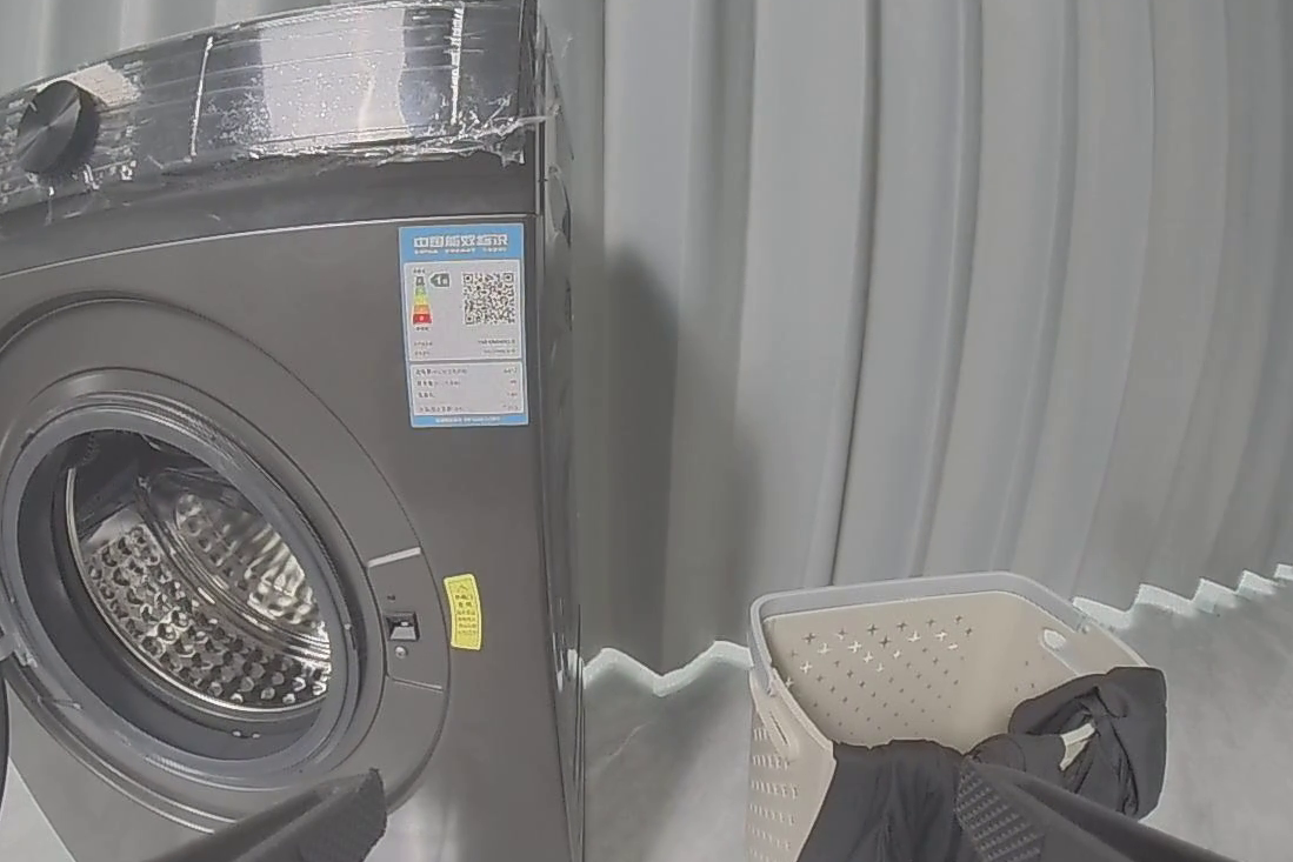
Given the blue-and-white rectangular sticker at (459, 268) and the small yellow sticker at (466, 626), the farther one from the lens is the small yellow sticker.
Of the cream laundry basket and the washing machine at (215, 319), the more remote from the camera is the cream laundry basket.
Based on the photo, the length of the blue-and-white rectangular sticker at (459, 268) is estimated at 11 centimeters.
